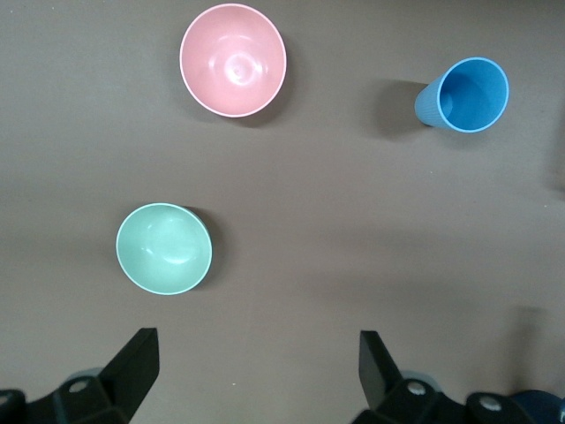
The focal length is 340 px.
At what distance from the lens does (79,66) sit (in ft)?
1.587

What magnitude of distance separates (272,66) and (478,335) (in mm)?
535

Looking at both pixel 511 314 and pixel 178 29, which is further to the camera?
pixel 511 314

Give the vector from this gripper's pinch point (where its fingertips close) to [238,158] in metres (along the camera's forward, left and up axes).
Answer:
(0.346, 0.058, 0.141)

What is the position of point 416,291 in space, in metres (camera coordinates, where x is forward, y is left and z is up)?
(0.550, -0.212, -0.127)

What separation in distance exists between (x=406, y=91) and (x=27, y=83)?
547 millimetres

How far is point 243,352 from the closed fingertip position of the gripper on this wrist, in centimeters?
44.6

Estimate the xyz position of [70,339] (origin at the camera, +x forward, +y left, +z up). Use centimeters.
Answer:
(56.6, 35.9, -21.1)

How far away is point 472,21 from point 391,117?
16.9cm

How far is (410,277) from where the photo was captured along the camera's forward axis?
545mm

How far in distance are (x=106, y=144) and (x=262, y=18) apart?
288 mm

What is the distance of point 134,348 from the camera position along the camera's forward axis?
12.9cm

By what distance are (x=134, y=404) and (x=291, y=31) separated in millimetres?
482

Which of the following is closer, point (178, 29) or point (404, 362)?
point (178, 29)

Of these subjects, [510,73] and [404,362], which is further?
[404,362]

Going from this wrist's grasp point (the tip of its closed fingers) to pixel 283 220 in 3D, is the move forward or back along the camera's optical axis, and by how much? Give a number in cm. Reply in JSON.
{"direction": "forward", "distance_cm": 36.4}

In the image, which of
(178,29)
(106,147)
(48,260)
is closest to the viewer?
(178,29)

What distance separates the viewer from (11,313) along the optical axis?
556mm

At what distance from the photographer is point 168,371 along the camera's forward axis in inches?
22.75

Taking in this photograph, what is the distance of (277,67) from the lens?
450 millimetres

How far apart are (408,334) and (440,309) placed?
0.220ft

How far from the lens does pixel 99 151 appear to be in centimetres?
50.7

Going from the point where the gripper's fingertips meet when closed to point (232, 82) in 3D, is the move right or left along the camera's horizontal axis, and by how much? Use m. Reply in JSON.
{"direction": "left", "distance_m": 0.063}

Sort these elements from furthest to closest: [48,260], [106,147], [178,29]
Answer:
[48,260]
[106,147]
[178,29]

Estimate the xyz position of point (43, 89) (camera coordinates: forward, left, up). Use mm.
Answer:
(490, 349, 179)

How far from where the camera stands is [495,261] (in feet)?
1.774

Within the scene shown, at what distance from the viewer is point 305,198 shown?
521 mm
